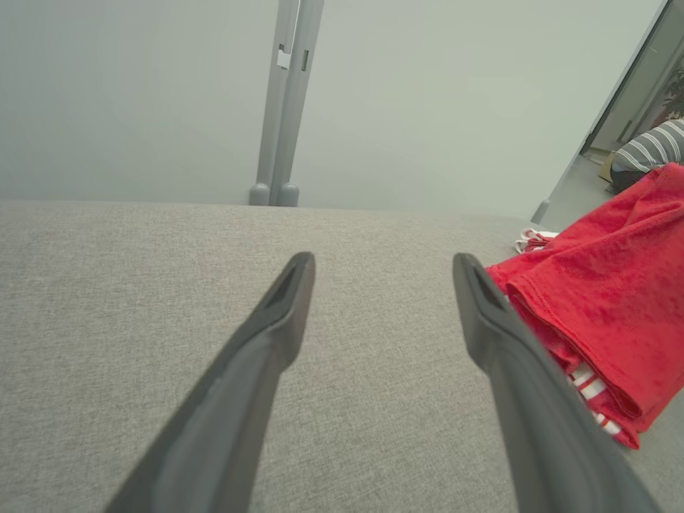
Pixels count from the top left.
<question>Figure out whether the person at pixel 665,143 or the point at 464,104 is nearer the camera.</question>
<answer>Between the person at pixel 665,143 and the point at 464,104, the nearer to the camera turns out to be the point at 464,104.</answer>
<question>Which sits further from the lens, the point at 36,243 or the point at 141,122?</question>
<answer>Of the two, the point at 141,122 and the point at 36,243, the farther is the point at 141,122.</answer>
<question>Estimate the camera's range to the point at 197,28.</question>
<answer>Along the camera's viewing axis, the point at 197,28 is 50.9 centimeters out.</answer>
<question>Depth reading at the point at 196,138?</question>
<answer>The z-distance from the camera to the point at 196,138 is 60.9 centimeters.</answer>
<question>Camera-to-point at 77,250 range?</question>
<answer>The point at 77,250 appears at a camera distance of 25.9 centimeters.</answer>
